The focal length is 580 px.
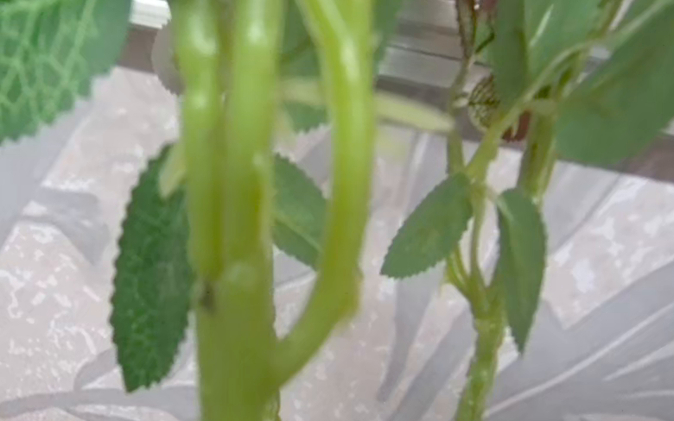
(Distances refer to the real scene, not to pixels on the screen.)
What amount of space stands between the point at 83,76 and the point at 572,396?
0.35 m

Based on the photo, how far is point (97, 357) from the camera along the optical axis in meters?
0.34

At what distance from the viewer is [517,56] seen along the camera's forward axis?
14.7 cm

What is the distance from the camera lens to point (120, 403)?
0.34 meters

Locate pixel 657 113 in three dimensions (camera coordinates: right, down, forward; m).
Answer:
(0.048, -0.013, 0.106)

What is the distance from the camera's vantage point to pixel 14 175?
11.73 inches

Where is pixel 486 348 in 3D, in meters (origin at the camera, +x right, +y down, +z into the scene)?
(0.034, 0.031, 0.141)

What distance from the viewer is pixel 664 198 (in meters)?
0.32

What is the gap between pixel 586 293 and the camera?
33.4 cm

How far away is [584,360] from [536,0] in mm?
253

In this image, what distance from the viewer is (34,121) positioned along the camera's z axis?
2.45 inches

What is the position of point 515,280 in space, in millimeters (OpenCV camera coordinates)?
(34, 14, 123)

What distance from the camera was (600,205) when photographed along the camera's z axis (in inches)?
12.52

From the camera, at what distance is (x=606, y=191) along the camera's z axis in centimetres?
31.6
